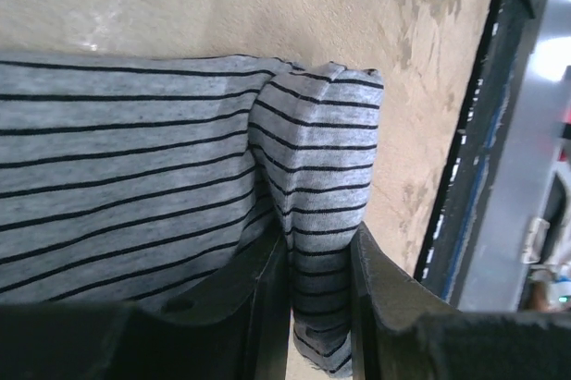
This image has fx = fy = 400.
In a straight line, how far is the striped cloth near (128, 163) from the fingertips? 0.072 m
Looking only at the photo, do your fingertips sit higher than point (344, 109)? no
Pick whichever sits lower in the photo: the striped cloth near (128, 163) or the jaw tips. the jaw tips
